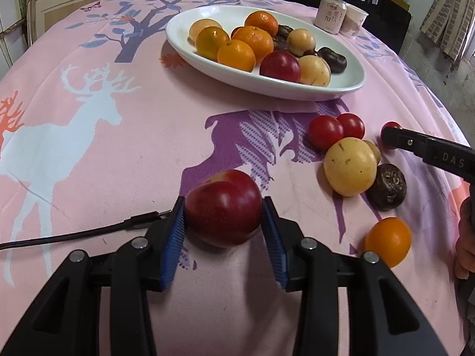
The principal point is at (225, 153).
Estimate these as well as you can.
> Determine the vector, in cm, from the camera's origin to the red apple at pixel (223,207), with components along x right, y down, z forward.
(0.0, 2.6, 9.5)
